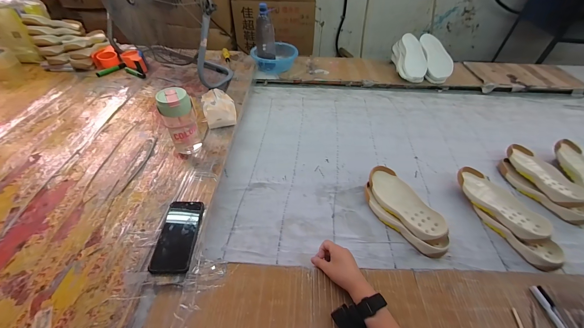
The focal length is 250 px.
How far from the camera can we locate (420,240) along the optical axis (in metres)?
0.572

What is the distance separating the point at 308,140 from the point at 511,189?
63.6cm

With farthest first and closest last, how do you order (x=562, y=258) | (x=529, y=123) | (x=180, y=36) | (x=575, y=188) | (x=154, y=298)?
1. (x=180, y=36)
2. (x=529, y=123)
3. (x=575, y=188)
4. (x=562, y=258)
5. (x=154, y=298)

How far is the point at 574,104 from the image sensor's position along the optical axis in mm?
1054

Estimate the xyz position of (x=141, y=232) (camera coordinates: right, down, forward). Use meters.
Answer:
(-0.345, 0.157, 0.564)

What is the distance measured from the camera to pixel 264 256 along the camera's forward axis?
1.873ft

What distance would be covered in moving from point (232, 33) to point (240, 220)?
5.940 ft

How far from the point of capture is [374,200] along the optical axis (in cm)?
66.8

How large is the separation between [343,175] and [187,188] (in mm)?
447

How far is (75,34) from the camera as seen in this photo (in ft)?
3.742

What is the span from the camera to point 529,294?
0.490m

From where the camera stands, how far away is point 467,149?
84.0 centimetres

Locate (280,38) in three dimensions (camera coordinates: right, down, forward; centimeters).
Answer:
(-9.3, -102.9, 200.7)

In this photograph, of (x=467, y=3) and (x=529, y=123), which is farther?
(x=467, y=3)

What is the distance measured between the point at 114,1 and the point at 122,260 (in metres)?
1.047

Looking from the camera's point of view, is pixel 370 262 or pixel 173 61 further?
pixel 173 61

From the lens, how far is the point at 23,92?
0.994 meters

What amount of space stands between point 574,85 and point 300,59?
1.263m

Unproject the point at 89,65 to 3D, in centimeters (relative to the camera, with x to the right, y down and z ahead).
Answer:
(-89.1, -43.2, 107.8)

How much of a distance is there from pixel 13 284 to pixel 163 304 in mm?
302

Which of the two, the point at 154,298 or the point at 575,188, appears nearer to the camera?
the point at 154,298

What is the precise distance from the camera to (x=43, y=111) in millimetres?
879

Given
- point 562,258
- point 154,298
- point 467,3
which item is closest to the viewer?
point 154,298
